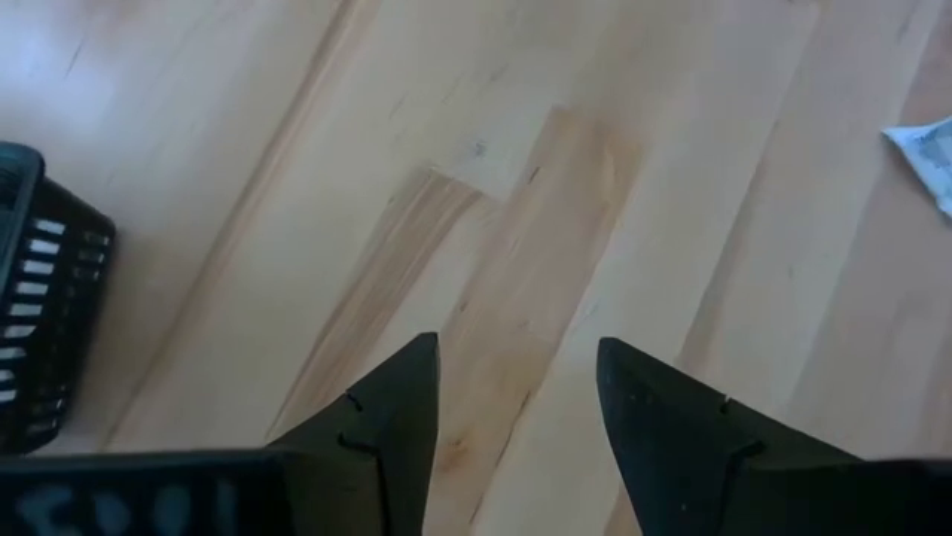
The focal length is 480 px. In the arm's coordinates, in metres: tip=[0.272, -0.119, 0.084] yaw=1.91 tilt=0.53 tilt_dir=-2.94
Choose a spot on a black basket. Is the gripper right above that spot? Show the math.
Black basket: at (57, 235)
Going straight down, the gripper lands at: (491, 357)
Gap right in the picture: about -0.148 m
Gap up in the picture: about 0.041 m
Picture right, in the arm's axes = (cos(yaw), sin(yaw)) = (cos(1.91), sin(1.91)) = (-0.333, 0.943)
Picture up, in the arm's axes = (-sin(yaw), cos(yaw)) = (-0.943, -0.333)
Move = gap right * picture right + gap up * picture up = -0.148 * (-0.333, 0.943) + 0.041 * (-0.943, -0.333) = (0.011, -0.153) m
New position = tip + move = (0.272, -0.119) + (0.011, -0.153) = (0.283, -0.272) m
Distance to move = sqrt(0.011^2 + (-0.153)^2) = 0.153 m
Lined up (within 0.02 m)? 0.153 >= 0.02, so no
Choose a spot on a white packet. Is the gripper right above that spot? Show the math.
White packet: at (924, 142)
Going straight down, the gripper lands at: (491, 357)
Gap right in the picture: about 0.175 m
Gap up in the picture: about 0.085 m
Picture right, in the arm's axes = (cos(yaw), sin(yaw)) = (cos(1.91), sin(1.91)) = (-0.333, 0.943)
Picture up, in the arm's axes = (-sin(yaw), cos(yaw)) = (-0.943, -0.333)
Move = gap right * picture right + gap up * picture up = 0.175 * (-0.333, 0.943) + 0.085 * (-0.943, -0.333) = (-0.138, 0.137) m
New position = tip + move = (0.272, -0.119) + (-0.138, 0.137) = (0.134, 0.018) m
Distance to move = sqrt((-0.138)^2 + 0.137^2) = 0.194 m
Lined up (within 0.02 m)? 0.194 >= 0.02, so no
